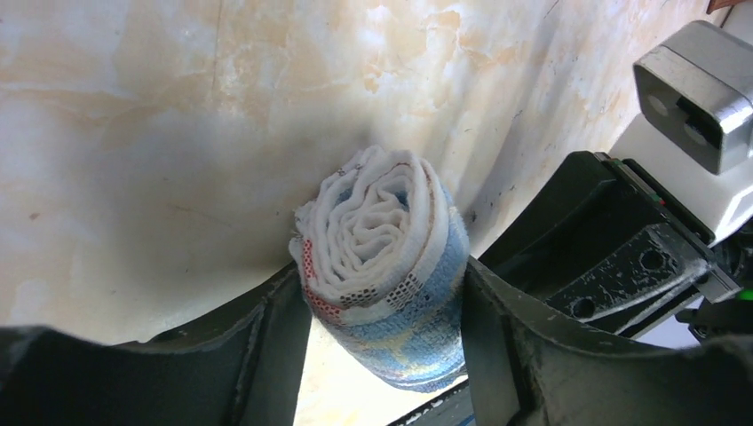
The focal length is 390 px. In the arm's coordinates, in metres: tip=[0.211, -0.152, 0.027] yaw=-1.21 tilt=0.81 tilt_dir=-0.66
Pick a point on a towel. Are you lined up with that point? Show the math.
Towel: pixel (380, 240)
Spot straight below the gripper: (348, 240)
Error right in the image ~ -0.018 m (measured in the arm's xy plane; from this camera angle, the point appears right of the landing spot)
Error up in the image ~ 0.026 m
Image right, in the arm's axes = (cos(yaw), sin(yaw)) = (cos(-1.21), sin(-1.21)) = (0.353, -0.936)
Image up, in the arm's axes = (-sin(yaw), cos(yaw)) = (0.936, 0.353)
Move = error right * image right + error up * image up = -0.018 * (0.353, -0.936) + 0.026 * (0.936, 0.353) = (0.018, 0.026) m
New position = tip + move = (0.211, -0.152) + (0.018, 0.026) = (0.229, -0.126) m
Distance to move = sqrt(0.018**2 + 0.026**2) = 0.032 m
Lined up (within 0.02 m)? 0.032 >= 0.02, so no
